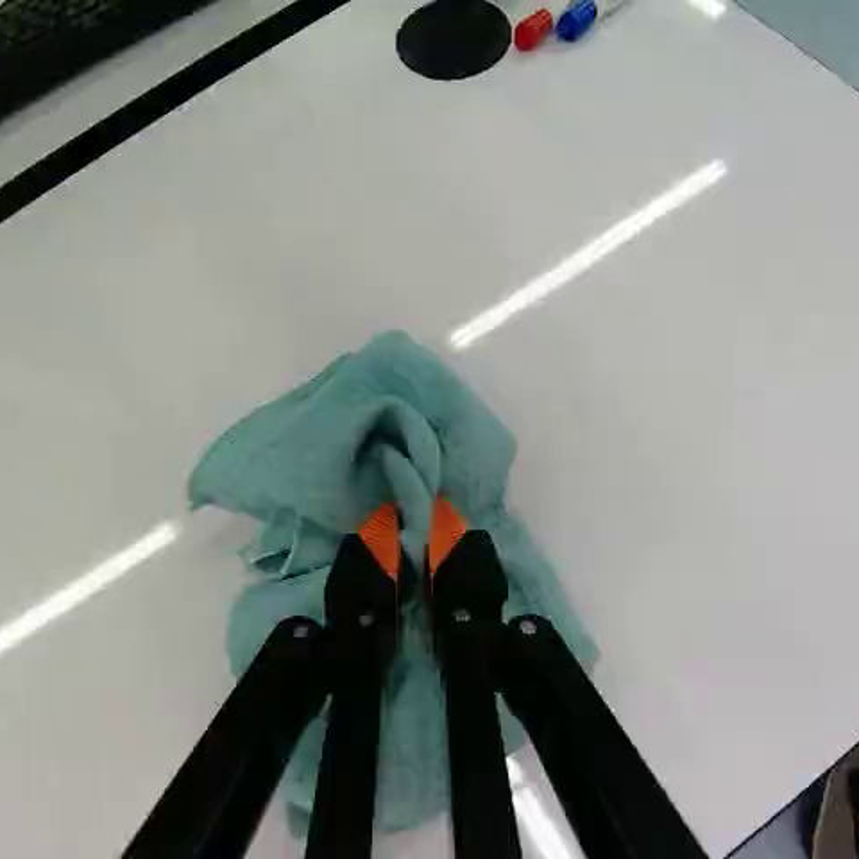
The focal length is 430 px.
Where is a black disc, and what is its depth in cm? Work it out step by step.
Position in the image: (451, 40)
Endpoints: (398, 40), (509, 40)
Size in the image = 509 - 398 = 111 px
Real size ≈ 8.7 cm
Depth = focal length × real size / size in the image = 430 × 8.7 / 111 = 33.7 cm
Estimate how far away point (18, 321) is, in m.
0.31
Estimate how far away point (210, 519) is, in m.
0.26
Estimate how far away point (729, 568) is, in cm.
22.3
